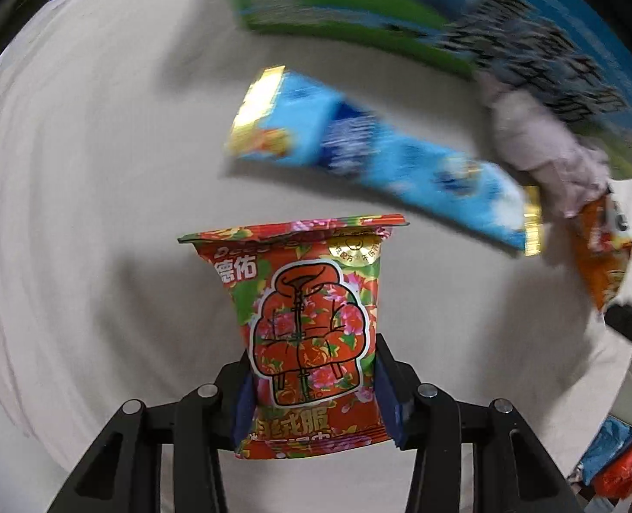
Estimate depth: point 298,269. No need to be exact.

It's about 9 cm away.

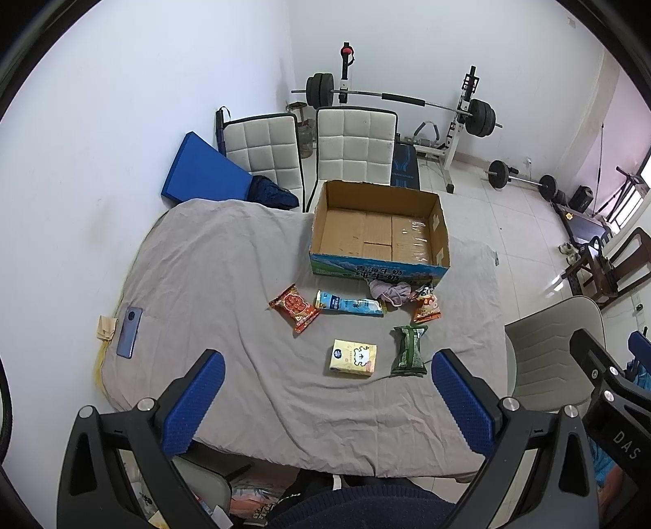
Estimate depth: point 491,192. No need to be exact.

It's about 172 cm away.

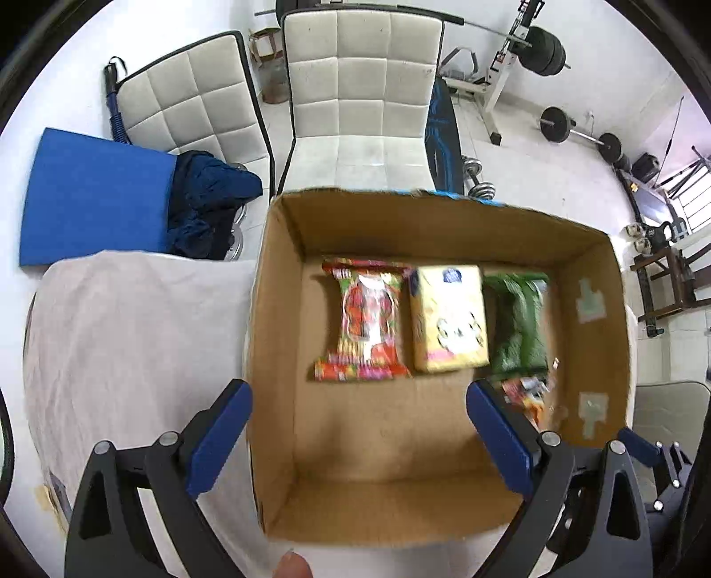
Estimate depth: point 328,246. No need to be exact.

It's about 24 cm away.

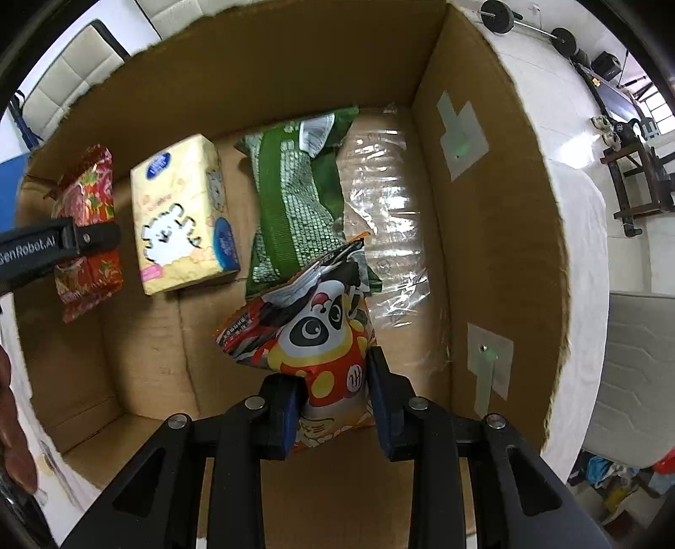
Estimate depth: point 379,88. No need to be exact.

It's about 14 cm away.

